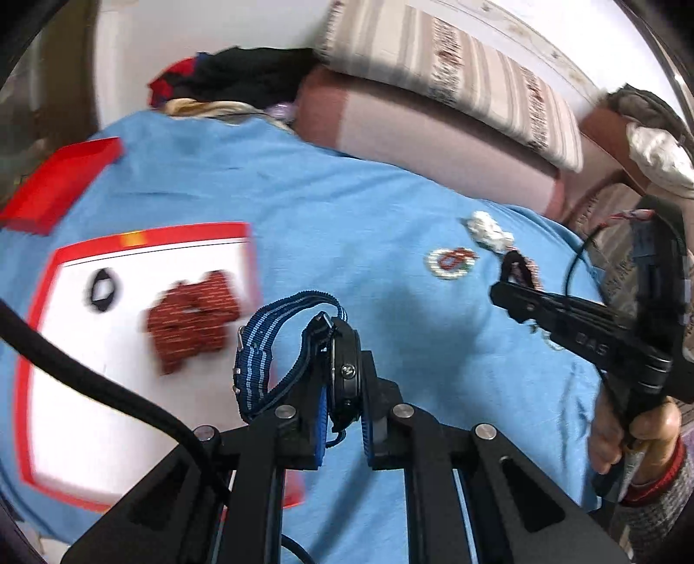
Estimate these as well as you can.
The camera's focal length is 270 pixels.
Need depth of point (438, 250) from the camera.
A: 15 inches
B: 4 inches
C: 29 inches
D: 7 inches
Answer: A
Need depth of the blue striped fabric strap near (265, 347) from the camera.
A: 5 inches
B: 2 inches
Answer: A
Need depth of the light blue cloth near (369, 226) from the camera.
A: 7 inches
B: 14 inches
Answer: B
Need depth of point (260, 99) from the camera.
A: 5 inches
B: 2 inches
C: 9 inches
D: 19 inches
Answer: D
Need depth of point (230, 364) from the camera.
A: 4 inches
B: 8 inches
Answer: B
